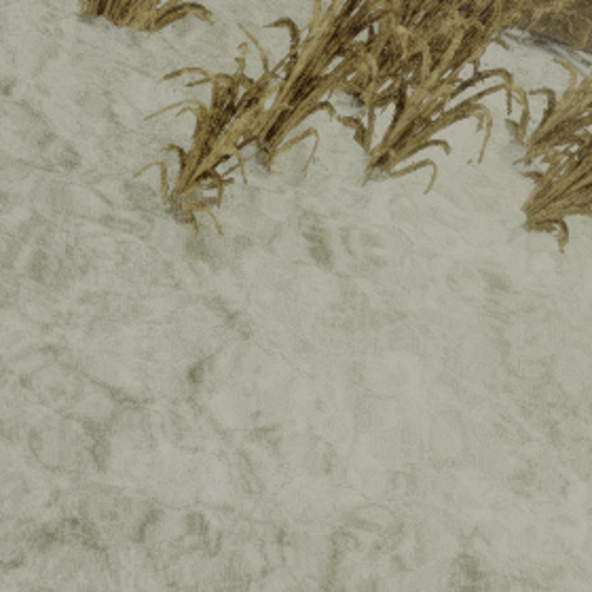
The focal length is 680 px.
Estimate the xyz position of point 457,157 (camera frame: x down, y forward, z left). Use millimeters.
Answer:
(-1147, 5949, -1286)

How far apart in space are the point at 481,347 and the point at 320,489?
5.88 feet

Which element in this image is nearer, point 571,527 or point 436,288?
point 571,527

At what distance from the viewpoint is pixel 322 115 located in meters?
5.30

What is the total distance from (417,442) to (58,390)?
84.2 inches

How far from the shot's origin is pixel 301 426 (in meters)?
3.75

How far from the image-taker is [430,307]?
4.80 m

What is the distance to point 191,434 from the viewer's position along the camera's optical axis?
3.37m

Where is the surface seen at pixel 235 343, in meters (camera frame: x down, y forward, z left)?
(0.27, 3.80, 0.36)

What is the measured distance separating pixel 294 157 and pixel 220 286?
1.38 metres

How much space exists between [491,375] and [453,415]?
0.54 meters

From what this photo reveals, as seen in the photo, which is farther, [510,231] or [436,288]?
[510,231]

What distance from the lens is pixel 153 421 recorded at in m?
3.29

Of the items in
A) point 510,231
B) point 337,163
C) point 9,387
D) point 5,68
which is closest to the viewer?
point 9,387

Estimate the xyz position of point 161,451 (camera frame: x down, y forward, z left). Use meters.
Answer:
(0.76, 3.23, 0.67)

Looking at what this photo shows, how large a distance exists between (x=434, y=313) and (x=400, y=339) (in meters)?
0.42

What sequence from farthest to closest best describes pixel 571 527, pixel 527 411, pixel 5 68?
pixel 527 411, pixel 571 527, pixel 5 68

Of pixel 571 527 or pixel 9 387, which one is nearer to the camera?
pixel 9 387

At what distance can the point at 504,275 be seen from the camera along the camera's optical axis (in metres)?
5.42

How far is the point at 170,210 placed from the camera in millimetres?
3754

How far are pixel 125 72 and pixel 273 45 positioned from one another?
4.76ft

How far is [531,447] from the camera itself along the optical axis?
182 inches

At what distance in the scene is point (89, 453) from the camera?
303 cm
